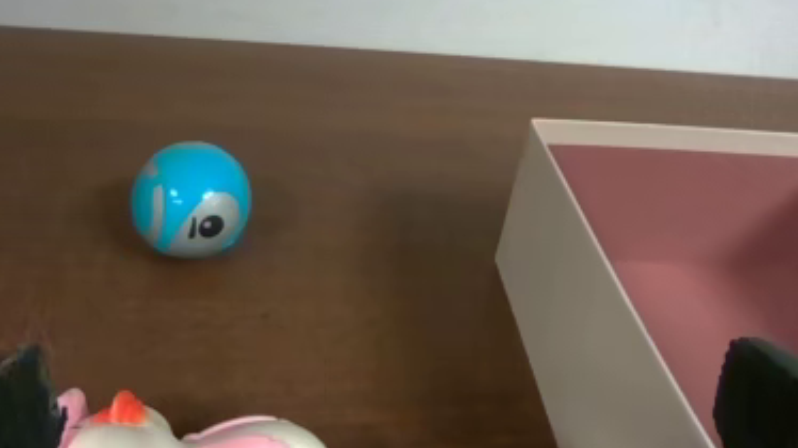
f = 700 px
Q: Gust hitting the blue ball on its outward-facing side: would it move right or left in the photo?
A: right
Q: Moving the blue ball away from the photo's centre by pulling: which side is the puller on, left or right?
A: left
